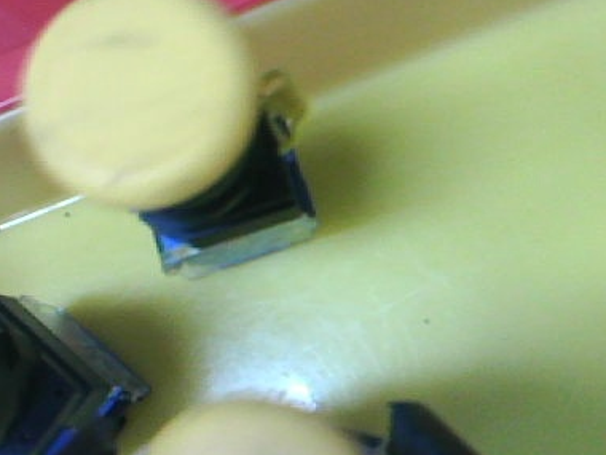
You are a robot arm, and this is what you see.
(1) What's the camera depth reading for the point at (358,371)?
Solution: Roughly 7.2 inches
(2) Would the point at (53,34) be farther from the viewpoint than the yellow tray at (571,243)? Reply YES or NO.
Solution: NO
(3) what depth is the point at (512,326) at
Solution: Roughly 7.1 inches
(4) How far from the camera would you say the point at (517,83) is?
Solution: Roughly 7.6 inches
